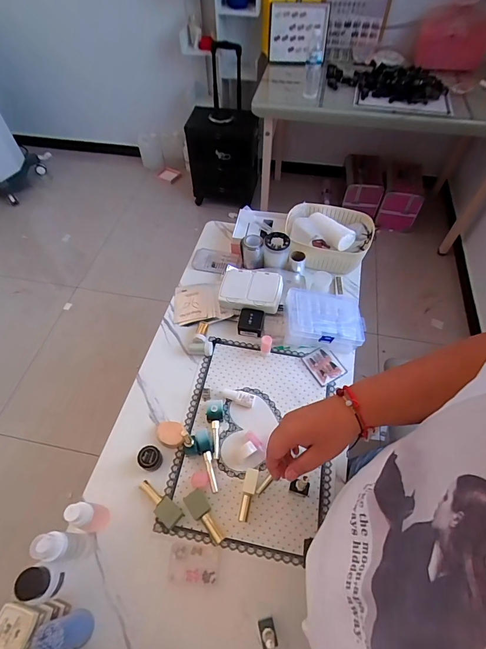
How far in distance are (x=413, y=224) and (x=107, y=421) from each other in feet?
6.116

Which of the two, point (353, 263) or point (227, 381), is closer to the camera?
point (227, 381)

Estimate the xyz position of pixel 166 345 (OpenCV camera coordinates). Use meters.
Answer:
(-0.171, 0.048, 0.767)

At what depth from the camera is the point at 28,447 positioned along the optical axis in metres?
1.360

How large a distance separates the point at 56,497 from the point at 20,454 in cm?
21.8

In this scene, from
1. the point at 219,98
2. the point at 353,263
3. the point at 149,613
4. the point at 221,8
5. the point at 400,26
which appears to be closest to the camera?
the point at 149,613

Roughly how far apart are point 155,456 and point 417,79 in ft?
5.381

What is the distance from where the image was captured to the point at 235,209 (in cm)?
223.7

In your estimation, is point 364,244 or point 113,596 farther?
point 364,244

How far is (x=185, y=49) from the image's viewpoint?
1.863 m

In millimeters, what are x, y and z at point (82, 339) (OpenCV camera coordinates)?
(-728, 68, 1551)

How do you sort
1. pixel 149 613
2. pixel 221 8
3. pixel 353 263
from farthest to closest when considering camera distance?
pixel 221 8, pixel 353 263, pixel 149 613

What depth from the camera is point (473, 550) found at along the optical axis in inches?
7.55

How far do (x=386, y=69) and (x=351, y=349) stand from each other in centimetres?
126.2

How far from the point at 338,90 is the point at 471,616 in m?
1.802

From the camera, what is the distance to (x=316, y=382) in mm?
711

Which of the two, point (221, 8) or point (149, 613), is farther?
point (221, 8)

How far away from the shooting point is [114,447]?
636 millimetres

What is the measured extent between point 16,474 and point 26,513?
0.511ft

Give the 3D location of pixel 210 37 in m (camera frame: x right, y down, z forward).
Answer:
(-0.178, -1.561, 1.864)

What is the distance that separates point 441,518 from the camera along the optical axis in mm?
219

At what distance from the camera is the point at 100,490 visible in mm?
591

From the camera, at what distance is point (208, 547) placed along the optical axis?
1.818ft
